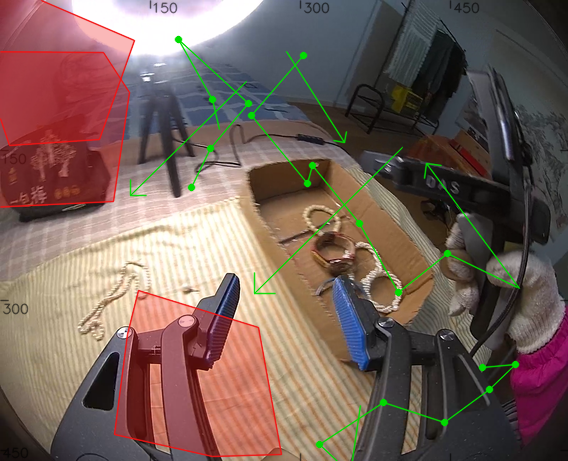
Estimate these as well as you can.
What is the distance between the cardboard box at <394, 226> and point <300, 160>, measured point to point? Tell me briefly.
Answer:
Estimated: 17.1 cm.
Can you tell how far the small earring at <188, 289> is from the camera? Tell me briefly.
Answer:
The depth is 22.1 cm.
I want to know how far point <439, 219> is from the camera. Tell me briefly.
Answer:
I'd estimate 108.0 cm.
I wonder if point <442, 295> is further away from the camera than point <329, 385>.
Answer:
Yes.
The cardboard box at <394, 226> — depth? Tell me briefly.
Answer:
It's 29.0 cm away.
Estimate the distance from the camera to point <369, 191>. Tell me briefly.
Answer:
I'd say 42.3 cm.
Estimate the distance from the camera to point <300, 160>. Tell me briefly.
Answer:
32.3 cm.
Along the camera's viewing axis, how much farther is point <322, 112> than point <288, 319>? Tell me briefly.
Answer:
I'd say 149.9 cm.
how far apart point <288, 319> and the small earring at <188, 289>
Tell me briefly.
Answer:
They're about 11.7 cm apart.
